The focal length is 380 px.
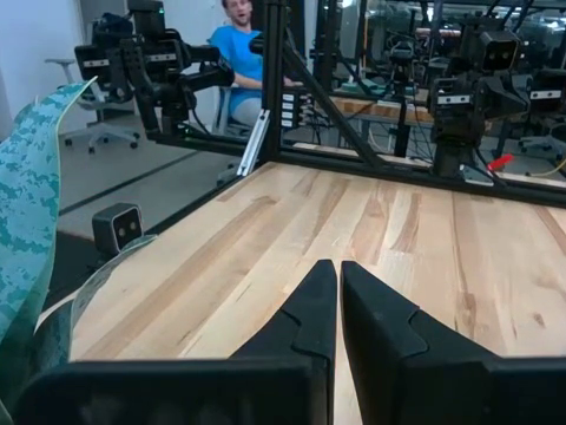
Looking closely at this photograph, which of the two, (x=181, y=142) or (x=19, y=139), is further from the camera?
(x=181, y=142)

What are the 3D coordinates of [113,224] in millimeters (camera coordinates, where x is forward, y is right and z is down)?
(429, -182, 13)

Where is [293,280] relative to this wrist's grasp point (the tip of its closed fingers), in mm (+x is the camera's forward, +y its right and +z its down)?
(317, -7, 57)

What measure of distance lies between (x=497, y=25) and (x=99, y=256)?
0.621 metres

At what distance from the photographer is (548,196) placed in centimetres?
66.9

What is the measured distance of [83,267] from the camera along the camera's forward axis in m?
0.428

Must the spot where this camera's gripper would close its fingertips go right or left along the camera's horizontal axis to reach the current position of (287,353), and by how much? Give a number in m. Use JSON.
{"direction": "left", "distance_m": 0.018}

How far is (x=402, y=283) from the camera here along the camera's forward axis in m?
0.424

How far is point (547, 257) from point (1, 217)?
0.575 m

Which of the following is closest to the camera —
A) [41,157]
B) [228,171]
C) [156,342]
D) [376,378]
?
[376,378]

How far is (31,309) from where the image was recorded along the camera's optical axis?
0.140m

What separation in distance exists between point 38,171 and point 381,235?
0.450m

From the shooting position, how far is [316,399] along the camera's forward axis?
1.47 inches

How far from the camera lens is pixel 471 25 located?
55.8 cm

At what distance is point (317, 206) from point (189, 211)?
0.649ft

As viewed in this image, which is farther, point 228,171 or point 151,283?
point 228,171

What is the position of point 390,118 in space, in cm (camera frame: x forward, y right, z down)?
(173.4, 49.7, -43.1)

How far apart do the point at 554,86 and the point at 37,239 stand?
617mm

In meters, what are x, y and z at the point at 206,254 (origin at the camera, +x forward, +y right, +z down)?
(0.470, -0.090, 0.050)

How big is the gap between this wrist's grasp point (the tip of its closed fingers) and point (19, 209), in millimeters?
115

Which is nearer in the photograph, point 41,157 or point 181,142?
point 41,157

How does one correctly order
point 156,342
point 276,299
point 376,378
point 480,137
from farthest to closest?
point 480,137 > point 276,299 > point 156,342 > point 376,378

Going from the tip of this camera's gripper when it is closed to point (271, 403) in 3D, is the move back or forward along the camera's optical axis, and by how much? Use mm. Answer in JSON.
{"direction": "back", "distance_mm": 71}

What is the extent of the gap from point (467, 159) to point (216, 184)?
475 millimetres

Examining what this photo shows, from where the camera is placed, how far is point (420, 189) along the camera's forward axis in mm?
709

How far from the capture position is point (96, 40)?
823 mm

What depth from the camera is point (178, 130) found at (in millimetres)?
924
